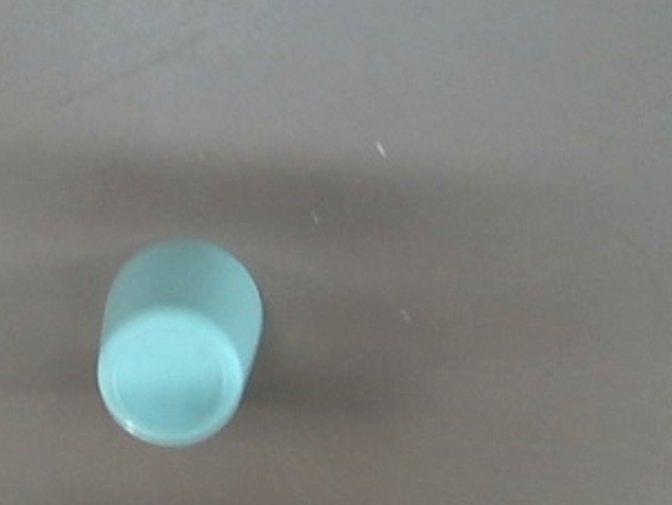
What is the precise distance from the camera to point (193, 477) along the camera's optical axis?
1.391ft

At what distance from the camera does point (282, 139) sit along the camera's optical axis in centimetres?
39.1

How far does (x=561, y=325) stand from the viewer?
1.393ft

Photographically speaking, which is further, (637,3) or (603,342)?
(603,342)

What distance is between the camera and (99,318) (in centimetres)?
40.1

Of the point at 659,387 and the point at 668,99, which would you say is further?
the point at 659,387

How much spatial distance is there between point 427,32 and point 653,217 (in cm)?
13.5

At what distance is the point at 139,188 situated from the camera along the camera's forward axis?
0.389 metres

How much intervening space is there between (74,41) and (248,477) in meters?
0.224

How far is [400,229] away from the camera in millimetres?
406

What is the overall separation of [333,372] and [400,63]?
146mm

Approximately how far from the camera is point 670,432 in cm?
44.3

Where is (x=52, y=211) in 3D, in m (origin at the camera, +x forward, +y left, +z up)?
(0.387, 0.131, 0.019)

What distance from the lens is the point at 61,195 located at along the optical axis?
38.6 cm

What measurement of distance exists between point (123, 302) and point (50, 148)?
8.8 centimetres

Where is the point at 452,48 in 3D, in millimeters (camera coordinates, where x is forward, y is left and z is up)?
(390, -49, 88)

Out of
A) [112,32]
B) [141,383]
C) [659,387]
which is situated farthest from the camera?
[659,387]

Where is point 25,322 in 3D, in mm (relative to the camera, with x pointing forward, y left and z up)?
(398, 148, -33)

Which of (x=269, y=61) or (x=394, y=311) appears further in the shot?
(x=394, y=311)

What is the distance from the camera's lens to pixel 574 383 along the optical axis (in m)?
0.432

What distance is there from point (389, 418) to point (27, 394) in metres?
0.178

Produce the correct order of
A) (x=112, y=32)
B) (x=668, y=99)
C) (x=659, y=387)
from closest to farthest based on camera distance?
1. (x=112, y=32)
2. (x=668, y=99)
3. (x=659, y=387)

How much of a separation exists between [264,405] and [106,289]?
0.096m
